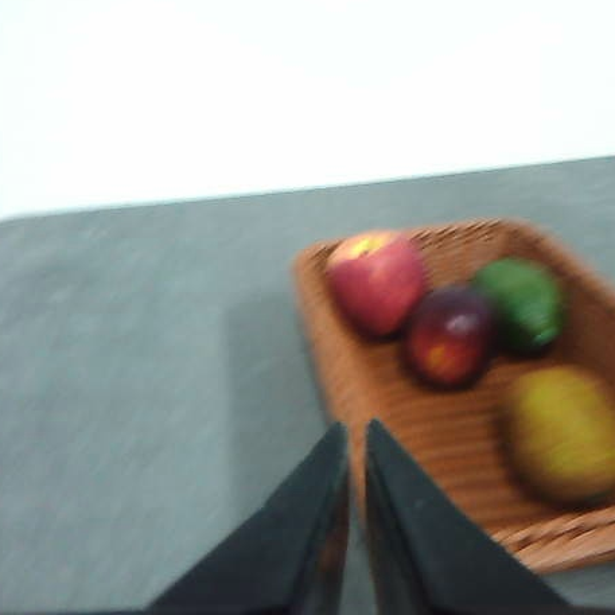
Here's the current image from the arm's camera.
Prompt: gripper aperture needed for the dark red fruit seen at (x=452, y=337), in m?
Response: I'd say 0.052 meters.

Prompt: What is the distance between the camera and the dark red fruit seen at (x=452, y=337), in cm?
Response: The depth is 35.9 centimeters.

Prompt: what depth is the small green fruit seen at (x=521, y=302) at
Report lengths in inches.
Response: Roughly 15.3 inches from the viewpoint.

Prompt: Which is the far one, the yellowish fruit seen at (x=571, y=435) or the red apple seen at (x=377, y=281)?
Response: The red apple is the more distant one.

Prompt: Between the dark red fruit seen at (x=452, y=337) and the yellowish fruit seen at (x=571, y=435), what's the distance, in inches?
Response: My estimate is 3.7 inches.

